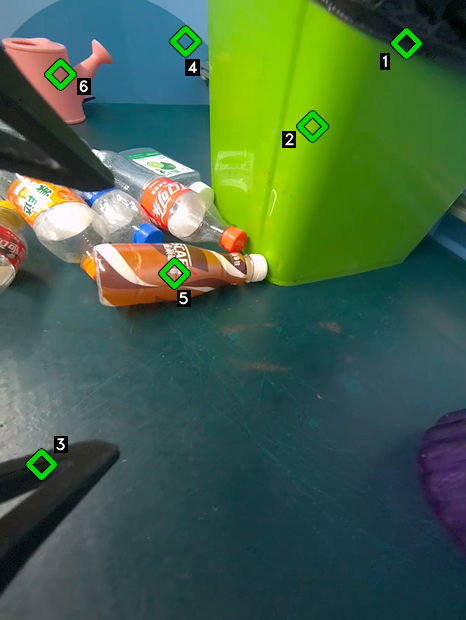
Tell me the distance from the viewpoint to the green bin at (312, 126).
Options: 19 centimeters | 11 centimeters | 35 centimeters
19 centimeters
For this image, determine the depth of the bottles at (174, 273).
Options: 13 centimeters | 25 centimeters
25 centimeters
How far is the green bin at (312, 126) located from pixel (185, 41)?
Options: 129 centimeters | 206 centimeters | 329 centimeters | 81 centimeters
81 centimeters
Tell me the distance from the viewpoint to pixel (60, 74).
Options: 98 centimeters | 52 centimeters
52 centimeters
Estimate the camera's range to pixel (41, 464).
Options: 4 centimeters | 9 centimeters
9 centimeters
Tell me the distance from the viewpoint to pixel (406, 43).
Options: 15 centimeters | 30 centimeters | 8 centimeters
15 centimeters
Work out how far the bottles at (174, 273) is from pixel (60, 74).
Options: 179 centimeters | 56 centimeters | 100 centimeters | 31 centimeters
56 centimeters
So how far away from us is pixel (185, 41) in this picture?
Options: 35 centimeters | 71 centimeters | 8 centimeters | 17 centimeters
71 centimeters
